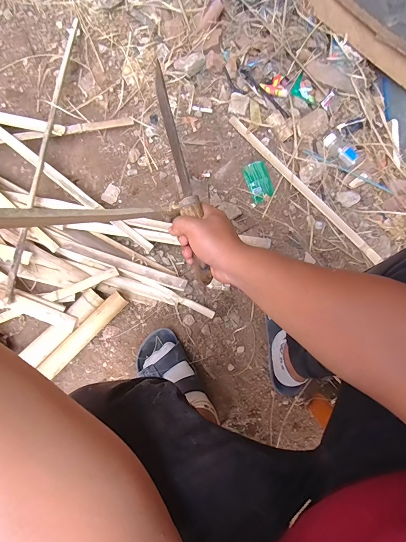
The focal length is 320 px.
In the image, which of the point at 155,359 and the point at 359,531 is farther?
the point at 155,359

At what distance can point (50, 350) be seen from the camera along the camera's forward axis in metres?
0.64

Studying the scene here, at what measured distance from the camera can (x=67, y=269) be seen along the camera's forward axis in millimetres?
687

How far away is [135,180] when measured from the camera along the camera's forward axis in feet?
2.58

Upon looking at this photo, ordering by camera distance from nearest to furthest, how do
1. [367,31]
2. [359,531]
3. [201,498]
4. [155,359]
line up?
1. [359,531]
2. [201,498]
3. [155,359]
4. [367,31]

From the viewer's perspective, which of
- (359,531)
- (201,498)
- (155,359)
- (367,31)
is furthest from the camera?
(367,31)

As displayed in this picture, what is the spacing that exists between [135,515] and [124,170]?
28.74 inches

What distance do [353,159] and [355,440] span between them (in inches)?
24.71

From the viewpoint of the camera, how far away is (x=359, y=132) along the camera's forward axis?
2.533 feet

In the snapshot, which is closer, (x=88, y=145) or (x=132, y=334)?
(x=132, y=334)

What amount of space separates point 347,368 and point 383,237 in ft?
1.82

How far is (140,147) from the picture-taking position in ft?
2.62

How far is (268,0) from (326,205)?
0.58 m

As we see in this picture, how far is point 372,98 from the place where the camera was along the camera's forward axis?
771 mm

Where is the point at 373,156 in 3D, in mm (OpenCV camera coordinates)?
(412, -277, 763)

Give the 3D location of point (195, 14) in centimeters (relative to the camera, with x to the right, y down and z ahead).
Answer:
(-1.9, -65.8, 80.9)

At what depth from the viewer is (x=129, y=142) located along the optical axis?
0.80 meters

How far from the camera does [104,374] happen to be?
2.283ft

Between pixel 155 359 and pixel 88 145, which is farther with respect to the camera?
pixel 88 145

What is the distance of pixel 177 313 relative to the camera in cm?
69.3

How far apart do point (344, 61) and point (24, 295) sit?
3.067 feet

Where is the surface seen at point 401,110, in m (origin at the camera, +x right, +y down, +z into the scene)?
(0.483, -0.389, 0.766)

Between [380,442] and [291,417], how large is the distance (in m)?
0.39
